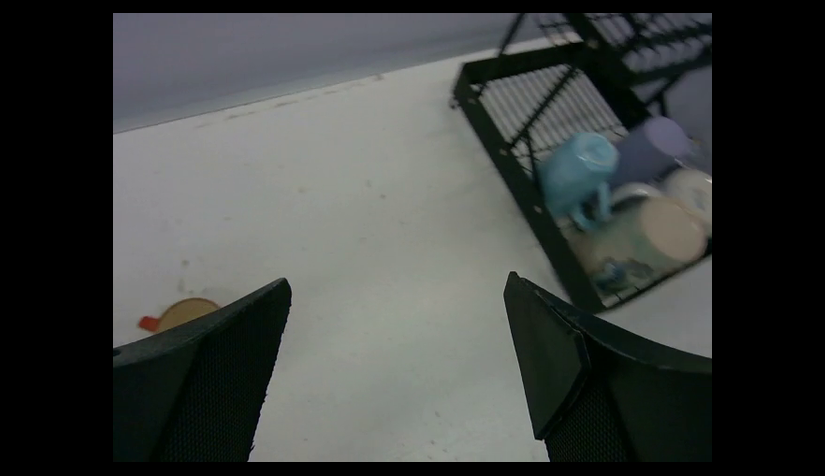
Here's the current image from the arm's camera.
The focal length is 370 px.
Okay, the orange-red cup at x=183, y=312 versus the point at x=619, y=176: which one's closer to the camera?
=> orange-red cup at x=183, y=312
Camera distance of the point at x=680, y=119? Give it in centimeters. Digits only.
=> 69.1
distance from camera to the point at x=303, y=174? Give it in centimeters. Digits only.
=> 49.5
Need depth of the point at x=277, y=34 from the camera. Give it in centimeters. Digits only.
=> 48.1
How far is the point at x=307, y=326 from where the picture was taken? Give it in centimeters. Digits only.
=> 42.7
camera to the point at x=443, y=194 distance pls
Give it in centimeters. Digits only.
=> 52.7
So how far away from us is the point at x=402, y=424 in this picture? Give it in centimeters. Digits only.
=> 41.0
